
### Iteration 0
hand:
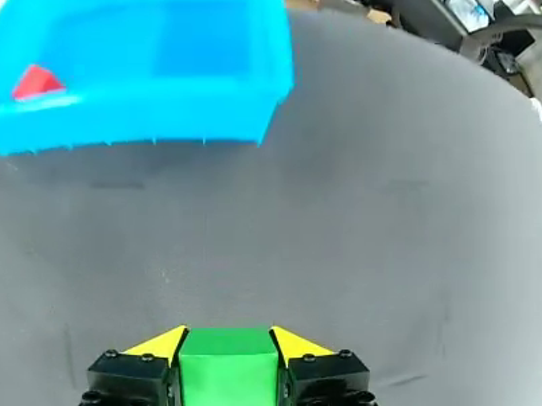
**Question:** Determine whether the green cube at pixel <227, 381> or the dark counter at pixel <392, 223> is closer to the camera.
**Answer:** green cube

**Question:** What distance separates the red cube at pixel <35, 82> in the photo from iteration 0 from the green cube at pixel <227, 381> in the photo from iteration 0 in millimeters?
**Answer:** 225

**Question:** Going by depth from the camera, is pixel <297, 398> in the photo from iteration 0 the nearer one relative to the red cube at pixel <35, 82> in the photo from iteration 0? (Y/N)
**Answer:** Y.


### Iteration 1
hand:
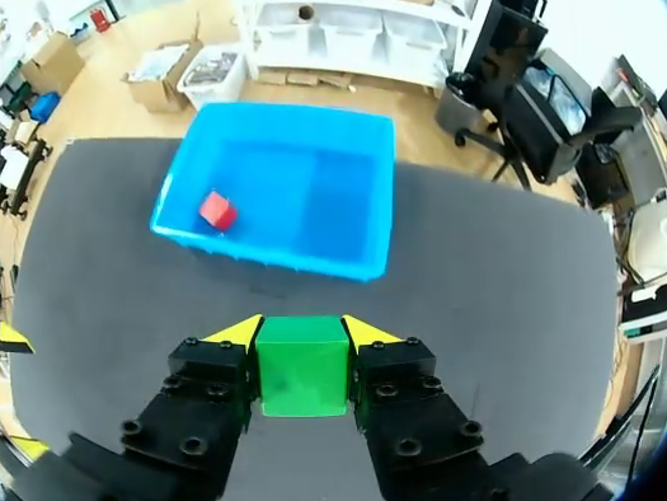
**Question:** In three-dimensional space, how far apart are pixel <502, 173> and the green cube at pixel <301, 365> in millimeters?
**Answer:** 1327

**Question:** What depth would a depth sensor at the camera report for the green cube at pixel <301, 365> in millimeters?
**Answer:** 92

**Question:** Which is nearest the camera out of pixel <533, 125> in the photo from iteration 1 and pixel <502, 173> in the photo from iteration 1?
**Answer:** pixel <533, 125> in the photo from iteration 1


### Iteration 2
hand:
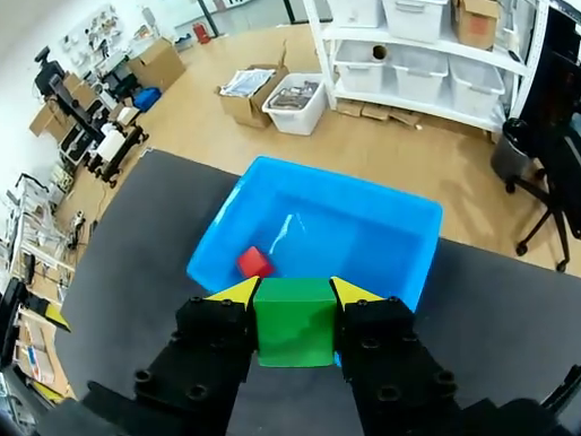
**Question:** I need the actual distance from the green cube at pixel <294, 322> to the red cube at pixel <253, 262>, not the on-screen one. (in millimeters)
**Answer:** 184

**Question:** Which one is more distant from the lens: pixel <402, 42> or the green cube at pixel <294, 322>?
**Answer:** pixel <402, 42>

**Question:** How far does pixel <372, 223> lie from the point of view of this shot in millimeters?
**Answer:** 277

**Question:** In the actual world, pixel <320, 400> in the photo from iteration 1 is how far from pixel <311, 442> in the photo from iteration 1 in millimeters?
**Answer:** 203

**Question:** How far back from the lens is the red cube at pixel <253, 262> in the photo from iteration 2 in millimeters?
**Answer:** 271

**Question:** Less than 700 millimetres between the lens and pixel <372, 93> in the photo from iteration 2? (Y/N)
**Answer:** N.

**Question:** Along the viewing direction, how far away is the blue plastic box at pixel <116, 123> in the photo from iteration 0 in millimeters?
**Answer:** 142

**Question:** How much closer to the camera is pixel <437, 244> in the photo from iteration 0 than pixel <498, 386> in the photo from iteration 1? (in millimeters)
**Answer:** 47

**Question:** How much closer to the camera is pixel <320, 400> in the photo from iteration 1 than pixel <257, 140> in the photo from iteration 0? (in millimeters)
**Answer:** 94

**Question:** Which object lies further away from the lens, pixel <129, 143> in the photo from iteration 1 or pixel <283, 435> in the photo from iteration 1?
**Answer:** pixel <129, 143> in the photo from iteration 1

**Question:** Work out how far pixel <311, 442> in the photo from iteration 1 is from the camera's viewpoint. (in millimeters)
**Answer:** 232

